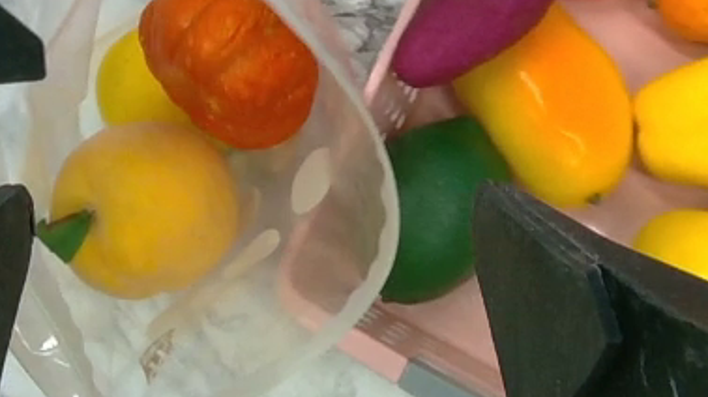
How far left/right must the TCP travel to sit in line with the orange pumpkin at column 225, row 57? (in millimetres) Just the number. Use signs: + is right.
-13

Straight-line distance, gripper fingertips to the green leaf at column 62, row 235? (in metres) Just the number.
0.17

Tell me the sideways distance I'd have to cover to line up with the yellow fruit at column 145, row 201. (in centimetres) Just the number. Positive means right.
-5

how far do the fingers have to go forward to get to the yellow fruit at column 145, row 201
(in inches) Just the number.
3

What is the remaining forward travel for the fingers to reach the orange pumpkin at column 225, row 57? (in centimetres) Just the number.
11

